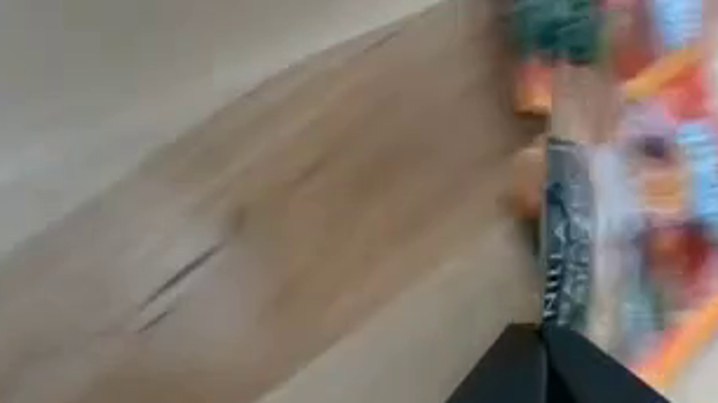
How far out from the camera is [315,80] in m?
0.132

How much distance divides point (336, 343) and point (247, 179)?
3.0cm

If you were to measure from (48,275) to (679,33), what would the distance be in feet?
0.504

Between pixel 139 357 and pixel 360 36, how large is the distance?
0.214ft

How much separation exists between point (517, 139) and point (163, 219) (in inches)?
2.95

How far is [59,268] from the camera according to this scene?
0.107 metres

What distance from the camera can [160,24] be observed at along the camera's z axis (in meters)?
0.118

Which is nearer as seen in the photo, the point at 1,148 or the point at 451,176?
the point at 1,148

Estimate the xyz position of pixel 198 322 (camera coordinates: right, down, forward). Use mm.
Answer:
(-23, 18, 116)

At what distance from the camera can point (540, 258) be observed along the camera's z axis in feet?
0.492

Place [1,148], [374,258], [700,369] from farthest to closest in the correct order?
[700,369] > [374,258] > [1,148]

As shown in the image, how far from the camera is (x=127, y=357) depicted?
0.110 meters

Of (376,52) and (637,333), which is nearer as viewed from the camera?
(376,52)

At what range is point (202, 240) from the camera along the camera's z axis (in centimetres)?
11.8

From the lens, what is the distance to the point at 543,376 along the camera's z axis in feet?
0.275

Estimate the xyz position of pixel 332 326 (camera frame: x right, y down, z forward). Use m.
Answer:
(-0.004, 0.021, 0.128)

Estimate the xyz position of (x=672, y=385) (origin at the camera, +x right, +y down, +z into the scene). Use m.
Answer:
(0.076, 0.045, 0.173)

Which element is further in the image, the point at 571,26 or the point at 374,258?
the point at 571,26

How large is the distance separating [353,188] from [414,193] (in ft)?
0.043

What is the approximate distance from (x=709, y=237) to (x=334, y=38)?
0.360ft

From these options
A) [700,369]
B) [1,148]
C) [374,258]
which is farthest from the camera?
[700,369]

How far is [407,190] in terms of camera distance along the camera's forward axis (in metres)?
0.139

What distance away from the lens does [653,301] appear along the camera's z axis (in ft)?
0.550
